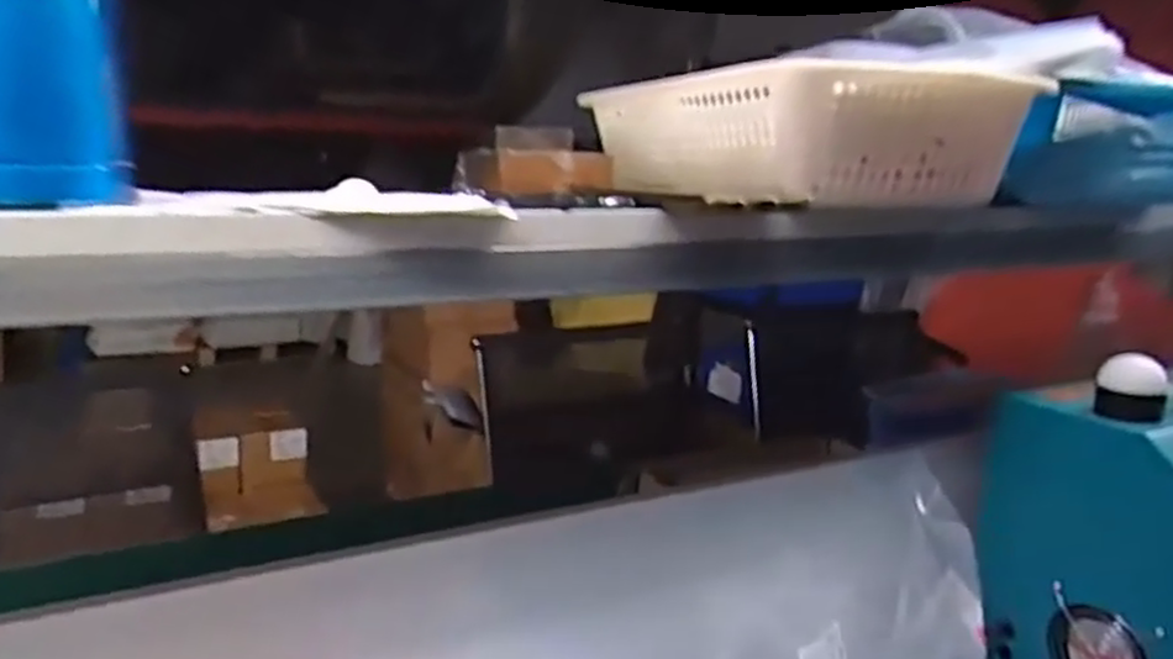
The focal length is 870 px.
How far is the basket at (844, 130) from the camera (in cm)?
67.0
